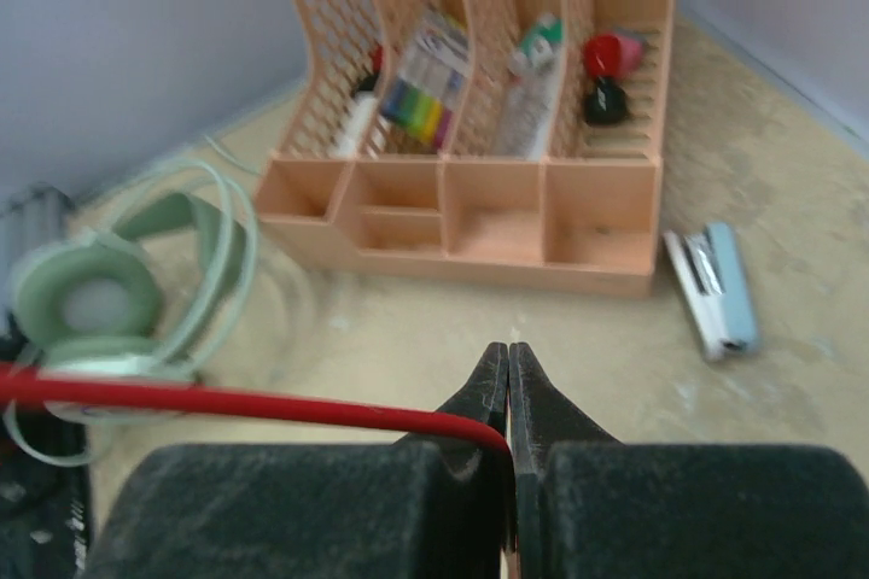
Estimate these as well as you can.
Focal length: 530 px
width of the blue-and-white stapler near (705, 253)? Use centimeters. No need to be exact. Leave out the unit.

4

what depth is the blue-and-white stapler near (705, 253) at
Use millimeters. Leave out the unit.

398

